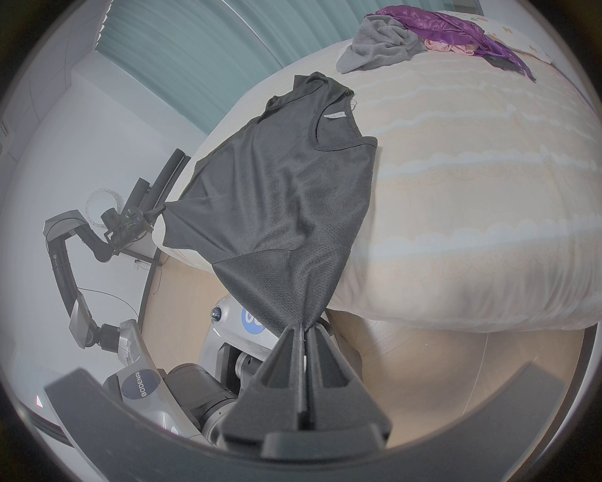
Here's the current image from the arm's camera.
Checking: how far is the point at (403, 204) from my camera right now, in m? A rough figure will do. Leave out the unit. 0.12
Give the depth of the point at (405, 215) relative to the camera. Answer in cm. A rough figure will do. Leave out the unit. 12
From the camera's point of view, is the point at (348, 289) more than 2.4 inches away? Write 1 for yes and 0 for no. 1
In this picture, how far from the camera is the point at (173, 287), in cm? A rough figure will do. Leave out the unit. 139
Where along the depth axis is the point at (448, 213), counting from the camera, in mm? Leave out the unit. 96
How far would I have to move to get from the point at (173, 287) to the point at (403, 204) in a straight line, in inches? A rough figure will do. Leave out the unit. 78
